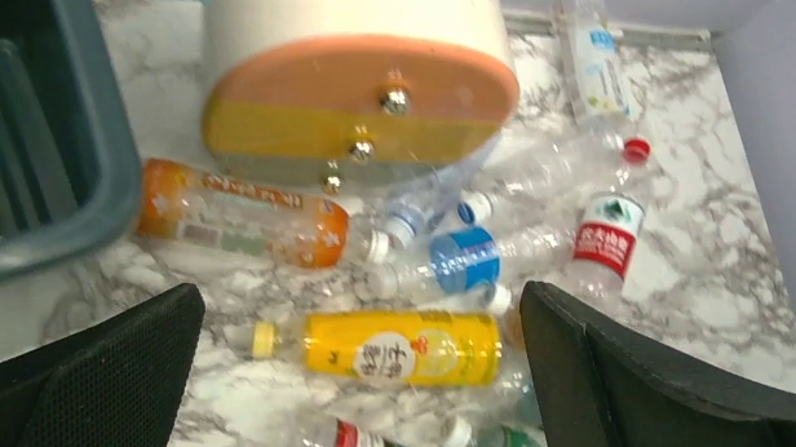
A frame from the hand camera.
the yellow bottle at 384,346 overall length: 25.7 centimeters
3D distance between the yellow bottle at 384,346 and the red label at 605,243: 27.3 centimeters
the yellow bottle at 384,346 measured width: 6.2 centimeters
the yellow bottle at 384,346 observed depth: 47.2 centimeters
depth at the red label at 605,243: 58.9 centimeters
